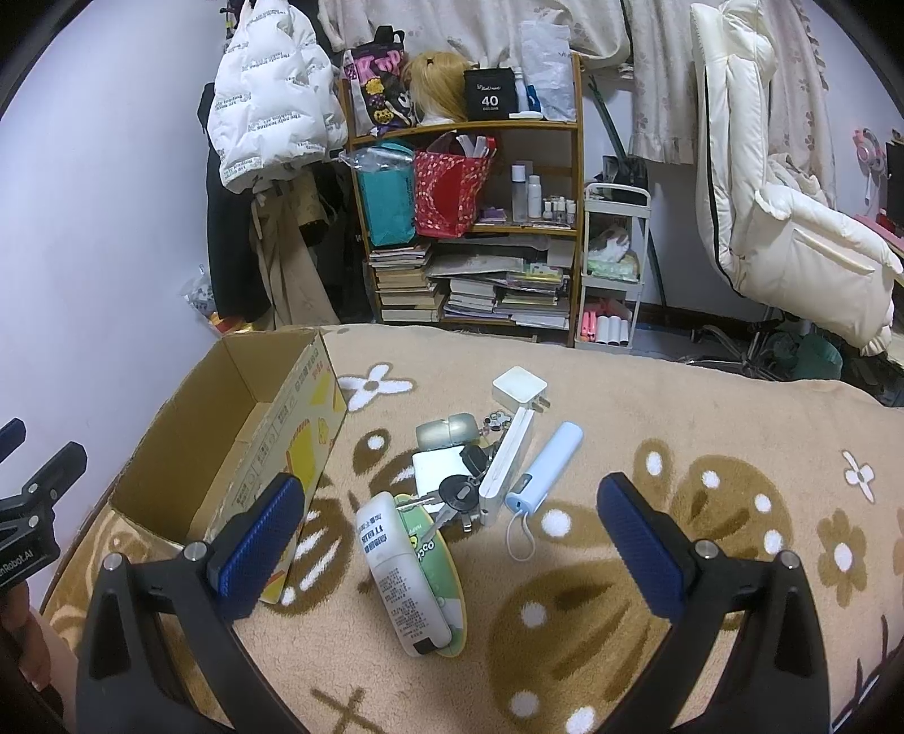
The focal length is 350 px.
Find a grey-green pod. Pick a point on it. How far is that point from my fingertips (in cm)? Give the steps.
Where the fingertips would meet: at (454, 470), depth ~ 12.9 cm
Grey-green pod: at (447, 432), depth ~ 31.1 cm
Ahead = object depth - fingertip depth = 31.1 - 12.9 = 18.2 cm
Right of the fingertips ~ -0.5 cm
Down from the fingertips ~ 1.6 cm
Total distance = sqrt(ahead**2 + right**2 + down**2) = sqrt(18.2**2 + (-0.5)**2 + 1.6**2) = 18.3 cm
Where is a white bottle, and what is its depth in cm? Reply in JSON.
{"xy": [396, 571], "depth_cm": 22.8}
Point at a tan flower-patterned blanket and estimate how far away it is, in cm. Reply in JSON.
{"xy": [650, 407], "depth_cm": 36.4}
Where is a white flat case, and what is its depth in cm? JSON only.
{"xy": [506, 466], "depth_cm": 27.1}
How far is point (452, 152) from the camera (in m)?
0.806
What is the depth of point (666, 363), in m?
0.431
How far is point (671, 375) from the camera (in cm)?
40.6
